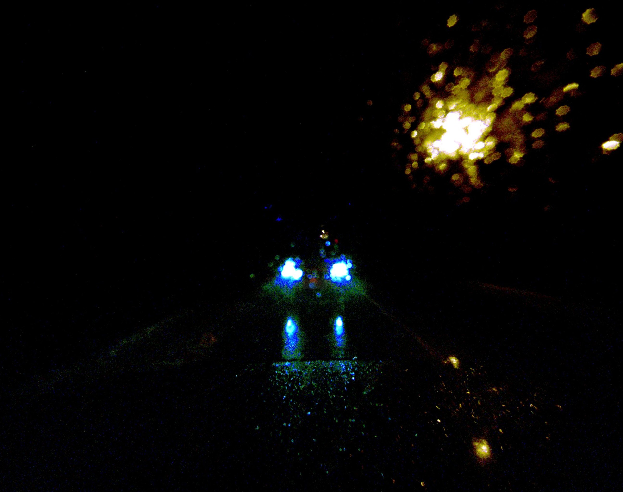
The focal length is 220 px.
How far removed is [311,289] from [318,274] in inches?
18.2

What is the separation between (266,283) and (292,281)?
4290mm

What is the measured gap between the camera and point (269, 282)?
10.4 m

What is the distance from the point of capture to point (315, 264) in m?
6.81

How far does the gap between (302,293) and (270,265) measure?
41.2 feet

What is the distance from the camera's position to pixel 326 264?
6.91m

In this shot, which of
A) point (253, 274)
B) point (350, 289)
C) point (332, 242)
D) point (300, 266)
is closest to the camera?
point (300, 266)

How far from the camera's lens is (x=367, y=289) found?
845cm

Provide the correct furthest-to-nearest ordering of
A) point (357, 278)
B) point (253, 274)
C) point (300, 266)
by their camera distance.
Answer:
point (253, 274)
point (357, 278)
point (300, 266)

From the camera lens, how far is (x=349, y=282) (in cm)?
979

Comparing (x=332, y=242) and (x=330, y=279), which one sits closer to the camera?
(x=330, y=279)

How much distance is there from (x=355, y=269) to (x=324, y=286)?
31.8 ft

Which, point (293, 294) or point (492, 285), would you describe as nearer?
point (293, 294)

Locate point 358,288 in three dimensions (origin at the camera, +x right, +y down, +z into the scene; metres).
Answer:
(1.76, 1.54, 8.53)

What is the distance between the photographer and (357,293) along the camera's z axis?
7.45 m

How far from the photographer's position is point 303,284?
6119 millimetres

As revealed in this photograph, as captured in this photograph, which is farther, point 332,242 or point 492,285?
point 332,242

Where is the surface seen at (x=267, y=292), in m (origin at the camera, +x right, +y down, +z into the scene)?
(-1.68, 1.64, 8.09)

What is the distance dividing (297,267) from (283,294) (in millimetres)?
892

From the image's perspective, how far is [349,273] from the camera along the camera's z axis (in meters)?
13.0

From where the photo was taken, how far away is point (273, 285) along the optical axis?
954 cm

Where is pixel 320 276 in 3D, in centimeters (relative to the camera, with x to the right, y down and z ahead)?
(22, 79, 609)

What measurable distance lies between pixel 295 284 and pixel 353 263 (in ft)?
49.0
